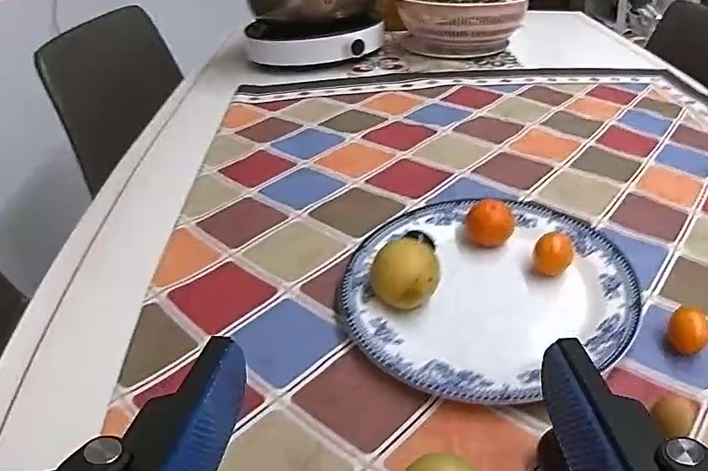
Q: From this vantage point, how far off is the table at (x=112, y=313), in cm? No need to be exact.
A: 38 centimetres
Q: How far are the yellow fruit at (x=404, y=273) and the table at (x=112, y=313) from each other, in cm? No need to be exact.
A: 23 centimetres
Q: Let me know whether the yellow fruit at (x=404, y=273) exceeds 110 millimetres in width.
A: no
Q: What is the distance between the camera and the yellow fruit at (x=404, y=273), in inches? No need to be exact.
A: 14 inches
